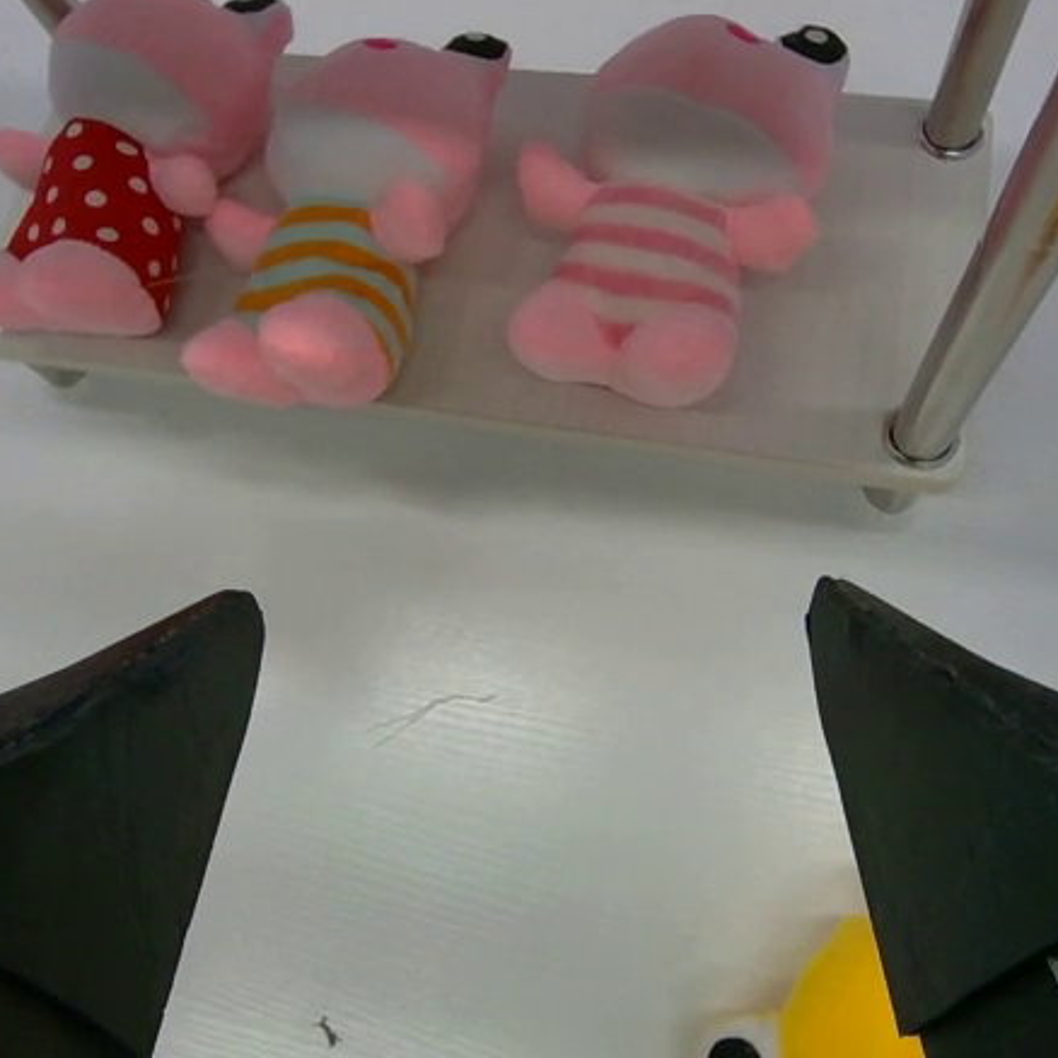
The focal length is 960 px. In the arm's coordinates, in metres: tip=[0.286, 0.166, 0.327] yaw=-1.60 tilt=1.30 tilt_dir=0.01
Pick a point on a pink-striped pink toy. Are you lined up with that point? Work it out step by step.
Pink-striped pink toy: pixel (692, 187)
Going straight down, the gripper lands at: (651, 807)
Gap right in the image ≈ 0.036 m
Gap up in the image ≈ 0.219 m
Image right, in the arm's axes = (cos(yaw), sin(yaw)) = (cos(-1.60), sin(-1.60)) = (-0.029, -1.000)
Image up, in the arm's axes = (-sin(yaw), cos(yaw)) = (1.000, -0.029)
Move = gap right · image right + gap up · image up = 0.036 · (-0.029, -1.000) + 0.219 · (1.000, -0.029) = (0.218, -0.042) m
New position = tip + move = (0.286, 0.166) + (0.218, -0.042) = (0.504, 0.124) m
Length of the move = √(0.218² + (-0.042)²) = 0.222 m
Lined up (within 0.02 m)? 0.222 ≥ 0.02, so no
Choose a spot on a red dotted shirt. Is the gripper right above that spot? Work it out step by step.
Red dotted shirt: pixel (95, 199)
Going straight down, the gripper lands at: (651, 807)
Gap right in the image ≈ -0.219 m
Gap up in the image ≈ 0.241 m
Image right, in the arm's axes = (cos(yaw), sin(yaw)) = (cos(-1.60), sin(-1.60)) = (-0.029, -1.000)
Image up, in the arm's axes = (-sin(yaw), cos(yaw)) = (1.000, -0.029)
Move = gap right · image right + gap up · image up = -0.219 · (-0.029, -1.000) + 0.241 · (1.000, -0.029) = (0.247, 0.212) m
New position = tip + move = (0.286, 0.166) + (0.247, 0.212) = (0.533, 0.378) m
Length of the move = √(0.247² + 0.212²) = 0.326 m
Lined up (within 0.02 m)? 0.326 ≥ 0.02, so no
